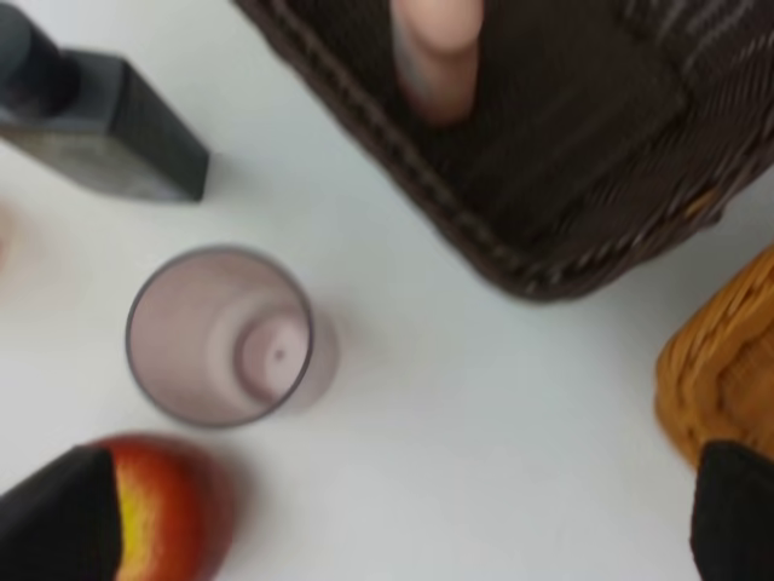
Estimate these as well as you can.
How far left/right must the TCP travel to sit in line with the pump bottle at (103, 127)? -> Left: 4 inches
Gripper-frame vertical error to the apple at (163, 510)? -> Down: 5 inches
What distance along the pointing axis separates the jaws from the cup at (219, 338)? -> About 8 inches
